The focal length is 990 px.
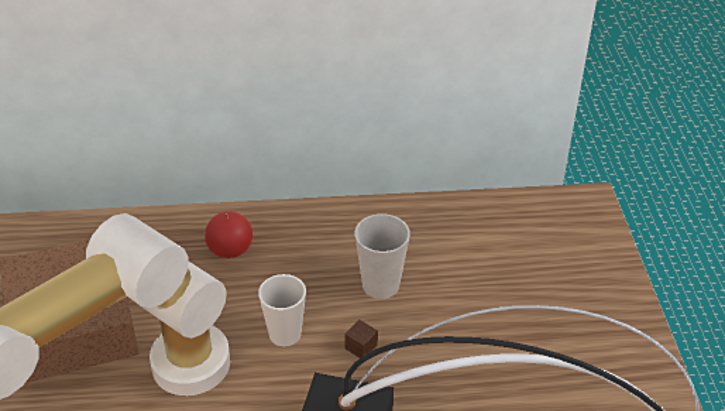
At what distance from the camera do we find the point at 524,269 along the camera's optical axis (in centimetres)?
155.5

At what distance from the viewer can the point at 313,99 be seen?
185.8cm

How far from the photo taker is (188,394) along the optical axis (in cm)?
137.2

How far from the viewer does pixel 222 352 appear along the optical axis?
4.558ft

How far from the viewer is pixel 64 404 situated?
136.8cm

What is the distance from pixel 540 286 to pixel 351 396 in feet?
1.470

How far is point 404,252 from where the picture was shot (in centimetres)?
144.9

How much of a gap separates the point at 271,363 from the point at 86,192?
732mm

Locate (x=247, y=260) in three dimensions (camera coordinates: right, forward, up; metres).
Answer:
(-0.180, 1.566, -0.086)

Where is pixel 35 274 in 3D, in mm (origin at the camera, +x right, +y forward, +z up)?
(-469, 1446, -99)

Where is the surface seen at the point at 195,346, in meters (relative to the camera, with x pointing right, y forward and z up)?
(-0.224, 1.346, -0.189)

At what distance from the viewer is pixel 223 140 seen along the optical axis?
190.8cm

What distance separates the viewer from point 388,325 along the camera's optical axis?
4.824 ft

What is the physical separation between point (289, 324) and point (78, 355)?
0.293 metres

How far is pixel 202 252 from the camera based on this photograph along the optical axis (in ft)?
5.182
